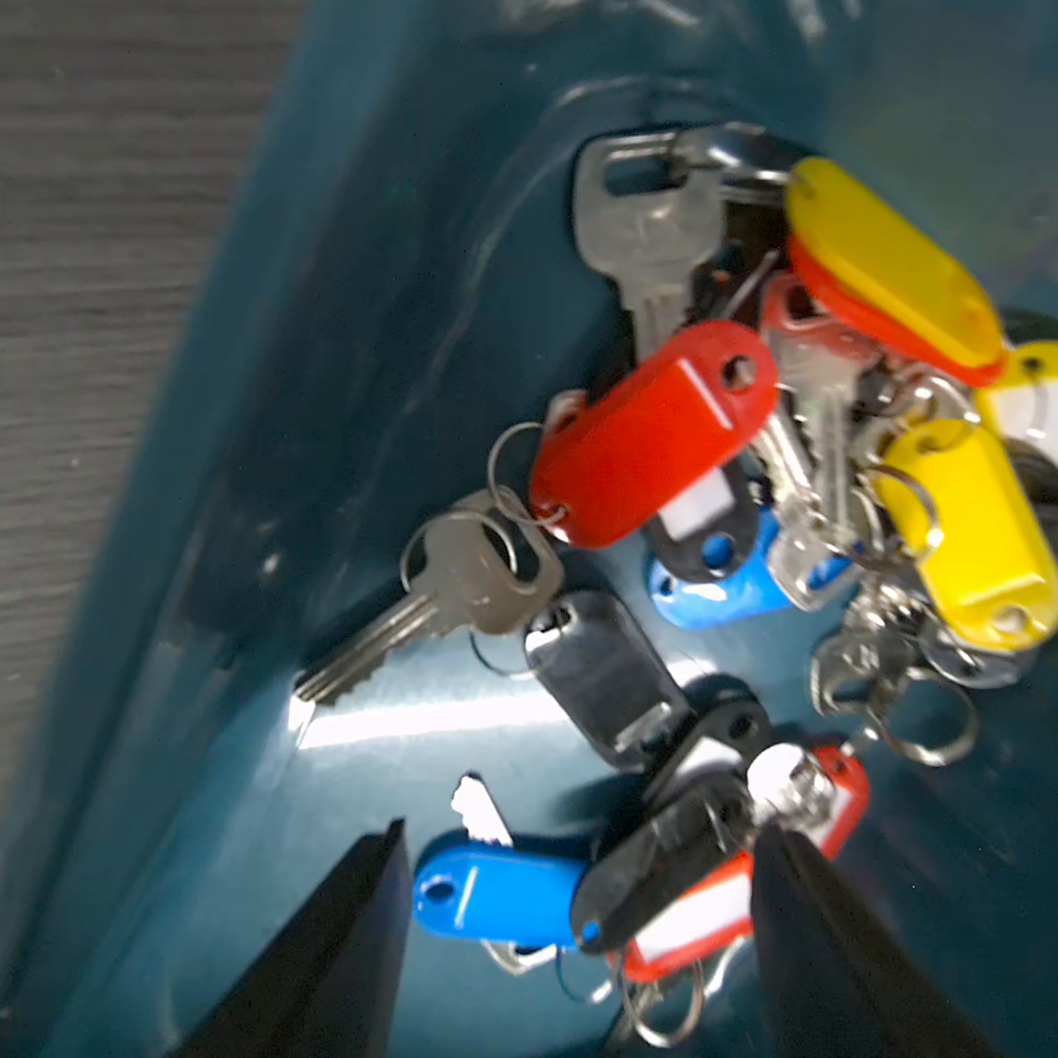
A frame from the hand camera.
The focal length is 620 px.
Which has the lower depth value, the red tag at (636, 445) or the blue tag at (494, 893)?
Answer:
red tag
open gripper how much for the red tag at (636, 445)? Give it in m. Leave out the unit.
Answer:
0.020
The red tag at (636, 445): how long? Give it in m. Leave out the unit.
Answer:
0.045
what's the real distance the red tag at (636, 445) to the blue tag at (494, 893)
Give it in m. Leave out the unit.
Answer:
0.096
